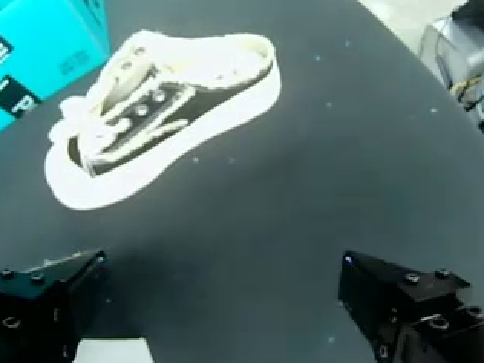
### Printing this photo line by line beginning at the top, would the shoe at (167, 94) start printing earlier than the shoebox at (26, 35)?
No

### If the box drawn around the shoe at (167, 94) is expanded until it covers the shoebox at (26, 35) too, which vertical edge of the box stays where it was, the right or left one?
Right

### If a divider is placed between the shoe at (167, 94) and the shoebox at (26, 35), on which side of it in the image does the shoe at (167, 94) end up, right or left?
Right

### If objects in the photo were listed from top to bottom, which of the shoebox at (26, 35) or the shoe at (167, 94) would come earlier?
The shoebox

